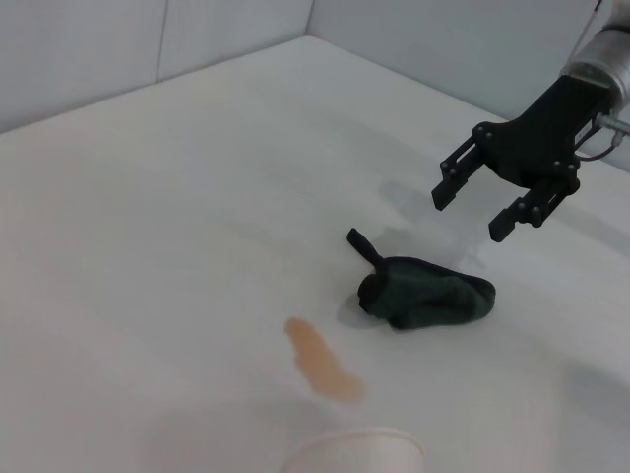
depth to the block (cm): no block visible
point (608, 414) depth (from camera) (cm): 44.8
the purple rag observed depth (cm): no purple rag in this image
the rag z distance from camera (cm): 44.7
